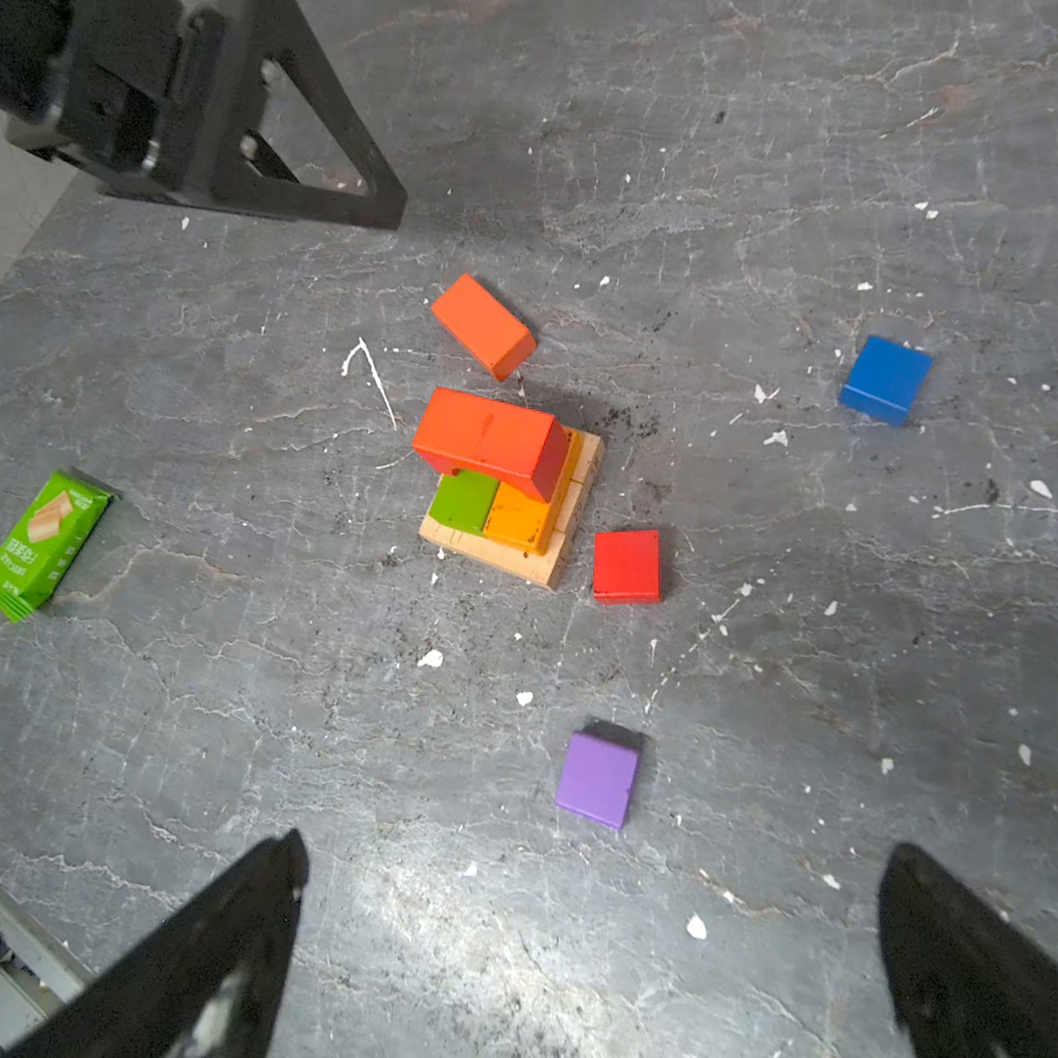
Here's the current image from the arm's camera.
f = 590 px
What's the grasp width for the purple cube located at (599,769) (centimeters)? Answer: About 2.9 centimeters
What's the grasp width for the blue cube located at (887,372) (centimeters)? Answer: About 3.0 centimeters
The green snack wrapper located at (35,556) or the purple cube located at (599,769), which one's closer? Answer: The purple cube
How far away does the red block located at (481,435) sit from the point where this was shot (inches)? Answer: About 10.1 inches
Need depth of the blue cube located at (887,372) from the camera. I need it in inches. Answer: About 10.7 inches
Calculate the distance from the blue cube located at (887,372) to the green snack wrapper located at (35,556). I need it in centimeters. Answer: About 47.8 centimeters
